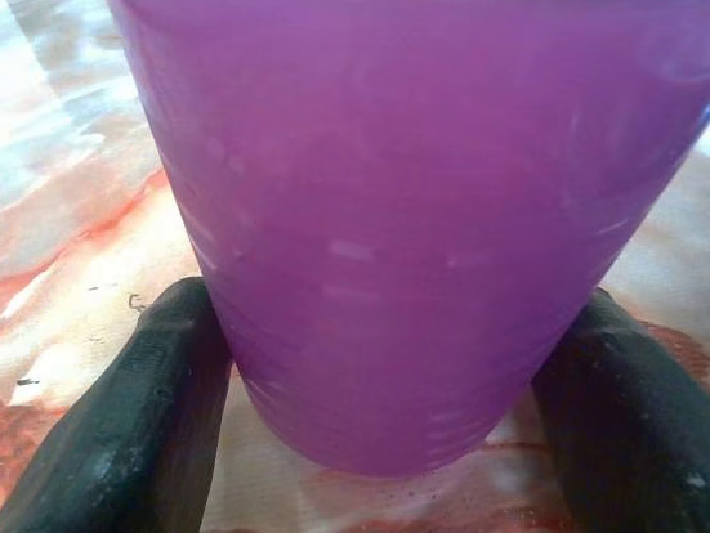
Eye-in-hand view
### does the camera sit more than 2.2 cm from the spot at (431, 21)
Yes

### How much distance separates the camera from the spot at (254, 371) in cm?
8.3 cm

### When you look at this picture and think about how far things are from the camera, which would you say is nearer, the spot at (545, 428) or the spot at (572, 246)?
The spot at (572, 246)

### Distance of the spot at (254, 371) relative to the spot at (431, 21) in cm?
5.6 cm

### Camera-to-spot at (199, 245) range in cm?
6.7 cm

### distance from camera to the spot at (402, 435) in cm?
8.3 cm

